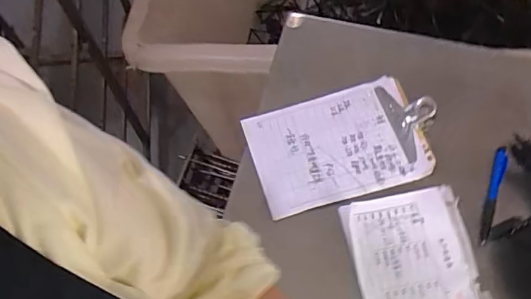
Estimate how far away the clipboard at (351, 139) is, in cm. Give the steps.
Edge pixels: (253, 165), (436, 110)
Real size ≈ 24.5 cm
Size in the image = √((436 - 253)² + (165 - 110)²) = 191 px
Focal length ≈ 490 px
Depth = focal length × real size / size in the image = 490 × 24.5 / 191 = 62.9 cm
